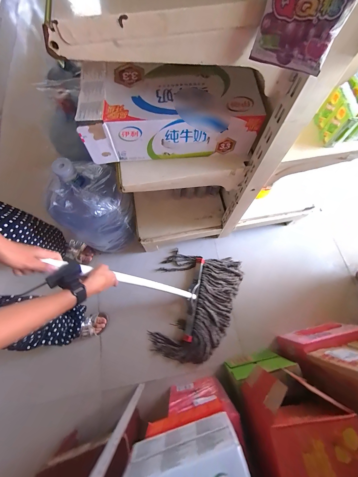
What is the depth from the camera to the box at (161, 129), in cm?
48.3
